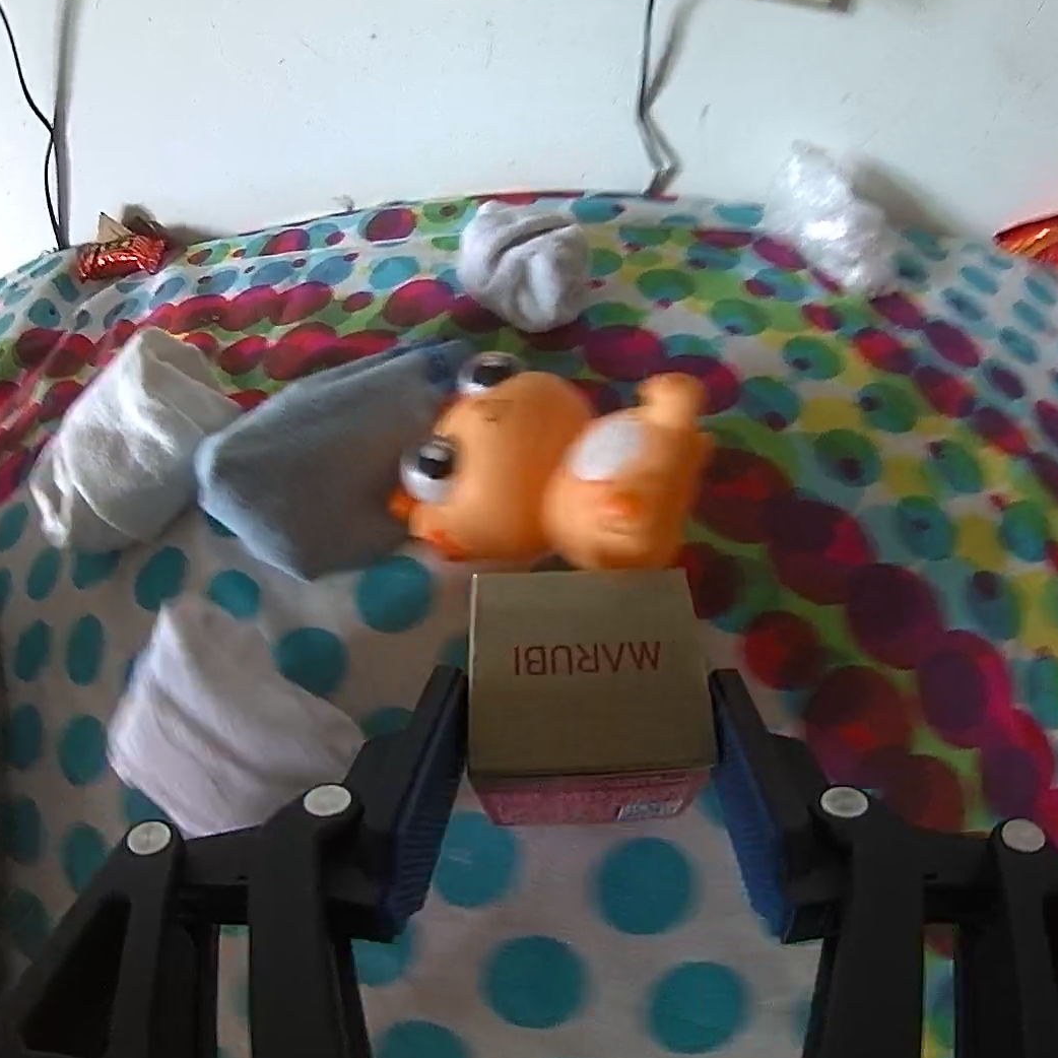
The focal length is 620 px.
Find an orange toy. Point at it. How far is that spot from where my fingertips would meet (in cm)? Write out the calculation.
Where the fingertips would meet: at (589, 687), depth ≈ 12.9 cm
Orange toy: at (620, 494), depth ≈ 12.9 cm
Forward = object depth − fingertip depth = 12.9 − 12.9 = 0.0 cm
Right of the fingertips ≈ 0.7 cm
Down from the fingertips ≈ -4.1 cm
Total distance = √(forward² + right² + down²) = √(0.0² + 0.7² + (-4.1)²) = 4.2 cm
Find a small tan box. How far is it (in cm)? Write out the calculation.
Pixel: (592, 714)
Edges: (469, 699), (708, 693)
Span in pixels = √((708 − 469)² + (699 − 693)²) = 239 px
Actual span ≈ 4.3 cm
Distance = focal length × actual span / span in pixels = 620 × 4.3 / 239 = 11.2 cm
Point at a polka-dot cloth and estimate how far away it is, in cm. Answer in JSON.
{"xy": [959, 553], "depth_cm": 17.5}
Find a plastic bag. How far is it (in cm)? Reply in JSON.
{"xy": [840, 234], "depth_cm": 22.7}
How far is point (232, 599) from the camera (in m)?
0.170
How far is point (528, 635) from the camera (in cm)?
11.4
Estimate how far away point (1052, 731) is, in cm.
14.0
